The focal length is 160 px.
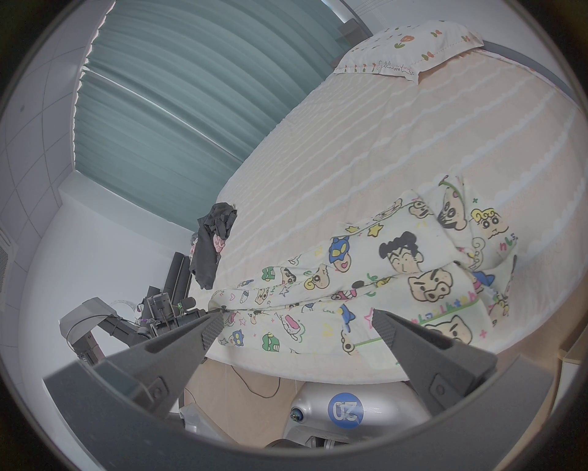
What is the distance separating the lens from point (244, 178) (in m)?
1.035

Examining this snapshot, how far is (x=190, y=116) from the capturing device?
1.148m

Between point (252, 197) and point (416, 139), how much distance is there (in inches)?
25.33

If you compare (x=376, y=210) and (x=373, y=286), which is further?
(x=376, y=210)

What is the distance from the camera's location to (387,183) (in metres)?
0.242

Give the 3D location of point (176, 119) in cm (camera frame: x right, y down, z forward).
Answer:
(-117.2, -116.3, 113.7)

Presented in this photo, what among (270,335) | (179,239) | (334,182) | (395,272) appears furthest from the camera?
(179,239)

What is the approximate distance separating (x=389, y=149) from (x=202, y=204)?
237.5 centimetres

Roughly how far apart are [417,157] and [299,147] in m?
0.449

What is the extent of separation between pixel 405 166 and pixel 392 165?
2.5 cm

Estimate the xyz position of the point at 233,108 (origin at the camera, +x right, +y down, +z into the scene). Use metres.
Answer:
(-0.559, -1.192, 1.179)

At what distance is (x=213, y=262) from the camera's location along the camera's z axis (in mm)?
694

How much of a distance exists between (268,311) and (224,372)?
1.390 m

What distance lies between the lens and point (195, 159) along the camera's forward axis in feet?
5.025

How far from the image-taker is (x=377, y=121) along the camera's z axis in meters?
0.312

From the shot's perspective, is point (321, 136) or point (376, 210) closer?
point (376, 210)

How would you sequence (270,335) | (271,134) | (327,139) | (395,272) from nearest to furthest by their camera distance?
1. (395,272)
2. (270,335)
3. (327,139)
4. (271,134)

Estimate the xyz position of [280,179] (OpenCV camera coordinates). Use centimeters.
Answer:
(-4.9, -20.7, 56.3)

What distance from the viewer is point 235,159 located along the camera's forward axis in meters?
1.611

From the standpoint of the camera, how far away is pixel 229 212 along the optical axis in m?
0.801

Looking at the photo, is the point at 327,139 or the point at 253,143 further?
the point at 253,143

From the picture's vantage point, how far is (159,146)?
1302 millimetres

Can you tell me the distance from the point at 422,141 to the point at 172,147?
2108mm
